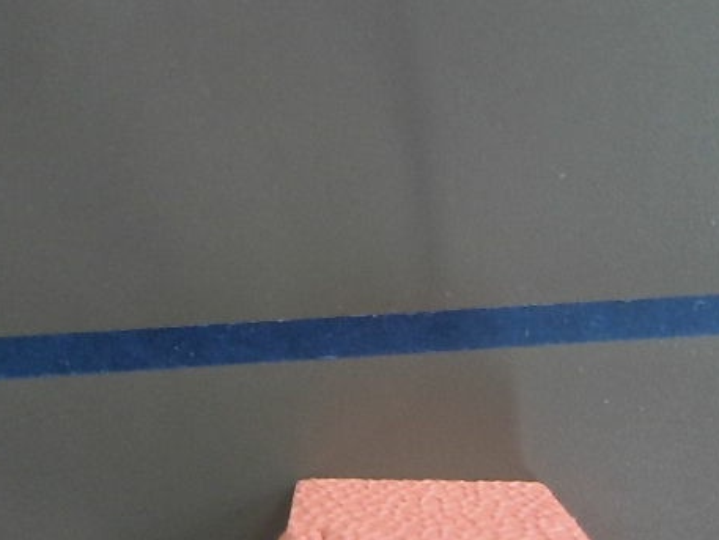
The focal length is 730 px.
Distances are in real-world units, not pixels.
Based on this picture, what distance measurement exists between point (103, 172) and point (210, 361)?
50 mm

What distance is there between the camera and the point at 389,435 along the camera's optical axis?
173 millimetres

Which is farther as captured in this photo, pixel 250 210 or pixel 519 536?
pixel 250 210

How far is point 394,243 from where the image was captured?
0.565ft

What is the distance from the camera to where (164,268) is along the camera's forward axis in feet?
0.563

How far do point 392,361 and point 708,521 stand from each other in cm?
8.6

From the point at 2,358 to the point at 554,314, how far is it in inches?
5.06

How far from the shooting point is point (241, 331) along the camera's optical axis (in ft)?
0.565

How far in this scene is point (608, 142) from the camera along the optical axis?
6.79 inches

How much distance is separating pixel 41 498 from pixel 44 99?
9.2 cm

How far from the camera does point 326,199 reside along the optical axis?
6.76 inches

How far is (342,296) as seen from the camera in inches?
6.78

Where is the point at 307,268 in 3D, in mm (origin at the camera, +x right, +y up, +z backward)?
(-12, 0, -172)

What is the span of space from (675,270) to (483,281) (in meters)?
0.047

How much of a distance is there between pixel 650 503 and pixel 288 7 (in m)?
0.146

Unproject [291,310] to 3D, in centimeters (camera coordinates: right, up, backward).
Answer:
(-1.6, -1.0, -17.2)

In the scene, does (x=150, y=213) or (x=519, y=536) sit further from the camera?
(x=150, y=213)

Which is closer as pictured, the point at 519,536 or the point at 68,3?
the point at 519,536

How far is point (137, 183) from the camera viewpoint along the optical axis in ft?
0.561

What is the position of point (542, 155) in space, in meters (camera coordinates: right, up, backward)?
(0.043, 0.027, -0.172)

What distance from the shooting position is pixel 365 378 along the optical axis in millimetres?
173
